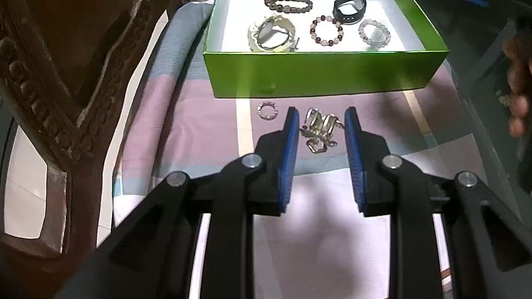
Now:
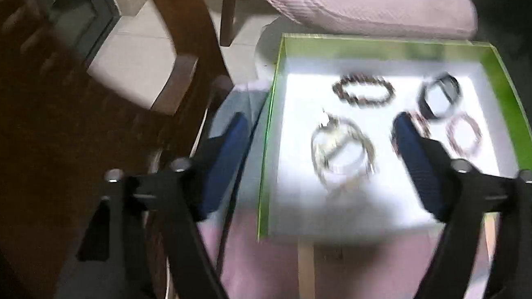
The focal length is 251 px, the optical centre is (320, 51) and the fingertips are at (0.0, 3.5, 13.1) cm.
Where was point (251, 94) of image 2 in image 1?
[204, 5]
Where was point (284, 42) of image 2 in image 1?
out of view
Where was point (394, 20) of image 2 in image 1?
out of view
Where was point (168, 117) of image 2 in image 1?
out of view
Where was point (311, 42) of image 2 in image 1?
out of view
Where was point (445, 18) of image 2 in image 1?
out of view
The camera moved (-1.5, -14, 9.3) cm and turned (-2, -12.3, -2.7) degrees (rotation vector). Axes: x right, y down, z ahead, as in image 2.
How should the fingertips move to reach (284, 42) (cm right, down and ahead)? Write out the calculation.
Same point in image 1: out of view, so can't triangulate
Depth by eye: about 27.3 cm
Right of the camera = (x - centre x) * depth / focal length = (284 - 320) * 27.3 / 251 = -3.9 cm
Down from the camera = (y - centre y) * depth / focal length = (42 - 51) * 27.3 / 251 = -1.0 cm
From the fingertips = (right, down, depth) - fingertips = (-3.9, -1.0, 27.3) - (0.0, 3.5, 13.1) = (-3.9, -4.5, 14.2) cm
Would the fingertips close on that exact spot? no
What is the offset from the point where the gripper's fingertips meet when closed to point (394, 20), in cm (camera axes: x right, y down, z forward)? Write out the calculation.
Same point in image 1: out of view, so can't triangulate
Depth by eye: about 30.2 cm
Right of the camera: about 9.3 cm
Down from the camera: about -3.9 cm
From the fingertips = (right, down, depth) - fingertips = (9.3, -3.9, 30.2) - (0.0, 3.5, 13.1) = (9.3, -7.4, 17.1) cm
Would the fingertips close on that exact spot? no
